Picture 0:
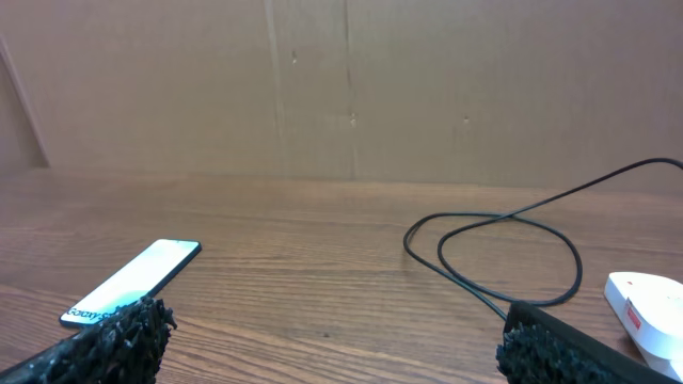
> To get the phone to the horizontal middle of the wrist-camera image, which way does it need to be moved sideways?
right
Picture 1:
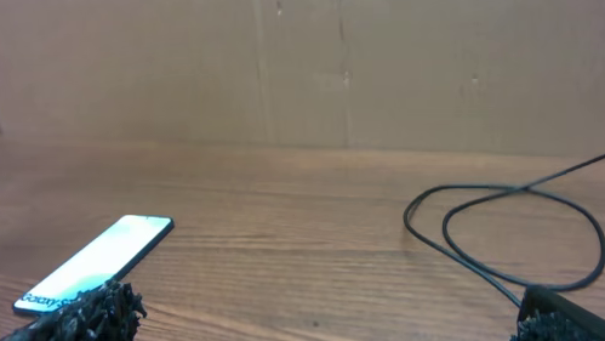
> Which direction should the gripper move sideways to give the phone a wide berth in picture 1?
right
